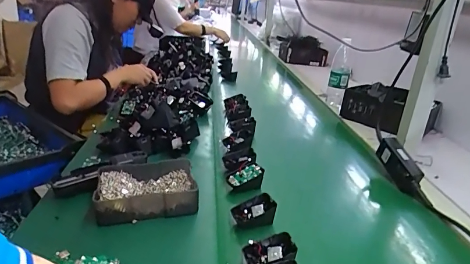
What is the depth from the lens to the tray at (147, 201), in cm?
60.7
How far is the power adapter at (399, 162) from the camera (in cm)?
74.1
